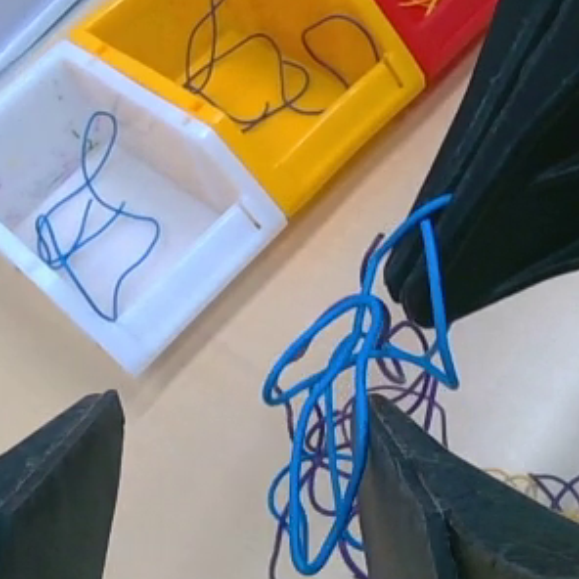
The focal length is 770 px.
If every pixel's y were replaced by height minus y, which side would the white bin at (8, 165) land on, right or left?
left
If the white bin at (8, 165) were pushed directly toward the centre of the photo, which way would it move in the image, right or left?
right
